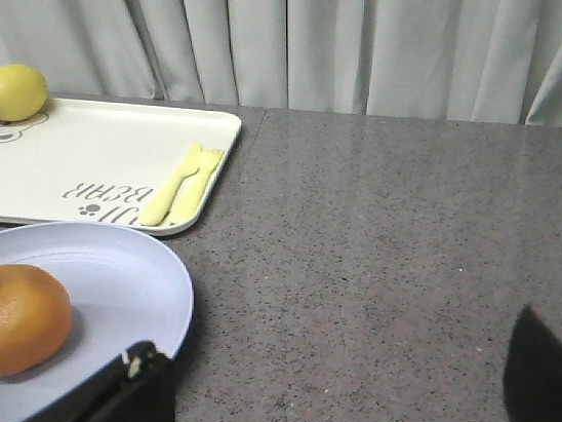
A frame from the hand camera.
Is the plate at pixel (126, 282) less than 60cm away from the gripper tips or not? (yes/no) yes
How far across, left or right, is the orange at pixel (35, 303) from the jaws? left 19.0cm
gripper pushed 87cm where it points... still short of the pale yellow utensil at pixel (154, 213)? (yes/no) no
What lateral correction lines the TCP up with the pale yellow utensil at pixel (154, 213)? left 17.2cm
How far back from the lens is the orange at pixel (35, 303)? 32.7cm
